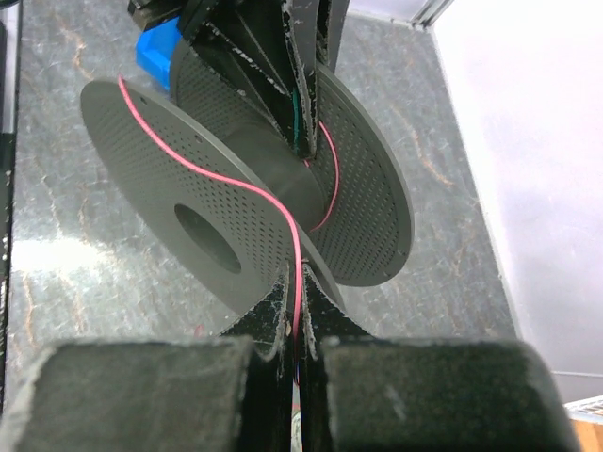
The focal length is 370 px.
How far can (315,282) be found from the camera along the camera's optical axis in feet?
0.394

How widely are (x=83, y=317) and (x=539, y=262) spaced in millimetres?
672

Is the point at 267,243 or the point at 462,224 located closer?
the point at 267,243

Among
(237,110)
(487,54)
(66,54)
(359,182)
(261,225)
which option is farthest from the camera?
(487,54)

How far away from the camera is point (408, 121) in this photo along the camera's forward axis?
0.665m

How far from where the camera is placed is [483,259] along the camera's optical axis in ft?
2.097

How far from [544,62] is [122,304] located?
28.43 inches

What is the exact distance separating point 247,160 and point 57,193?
1.082 ft

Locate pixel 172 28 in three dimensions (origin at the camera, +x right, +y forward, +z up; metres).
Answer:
(-0.163, 0.468, 0.254)

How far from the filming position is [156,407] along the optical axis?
0.030m

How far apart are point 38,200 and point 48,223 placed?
3.0 cm

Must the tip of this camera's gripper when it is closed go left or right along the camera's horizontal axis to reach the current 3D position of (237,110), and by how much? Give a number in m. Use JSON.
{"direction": "left", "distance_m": 0.034}

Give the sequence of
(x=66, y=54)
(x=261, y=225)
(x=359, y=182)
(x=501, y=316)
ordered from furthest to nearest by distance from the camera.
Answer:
(x=501, y=316), (x=66, y=54), (x=359, y=182), (x=261, y=225)

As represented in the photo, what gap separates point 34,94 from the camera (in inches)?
17.17

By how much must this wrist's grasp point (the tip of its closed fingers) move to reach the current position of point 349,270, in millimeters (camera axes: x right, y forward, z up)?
(36, 106, -12)

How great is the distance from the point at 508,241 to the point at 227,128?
61.2cm

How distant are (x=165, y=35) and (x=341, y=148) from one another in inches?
15.58

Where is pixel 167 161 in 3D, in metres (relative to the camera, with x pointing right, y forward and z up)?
(-0.064, 0.176, 0.031)

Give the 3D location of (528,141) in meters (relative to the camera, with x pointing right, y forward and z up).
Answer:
(0.391, 0.625, 0.145)

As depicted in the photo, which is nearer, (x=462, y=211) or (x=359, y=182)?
(x=359, y=182)

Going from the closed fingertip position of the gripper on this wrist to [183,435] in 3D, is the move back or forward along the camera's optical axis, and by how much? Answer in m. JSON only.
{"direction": "back", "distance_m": 0.118}

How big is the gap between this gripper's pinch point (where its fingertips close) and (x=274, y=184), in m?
0.067

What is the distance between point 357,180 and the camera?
189 millimetres

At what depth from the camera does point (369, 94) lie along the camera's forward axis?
649 millimetres

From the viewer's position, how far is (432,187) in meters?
0.640

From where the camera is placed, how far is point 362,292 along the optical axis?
1.730 ft
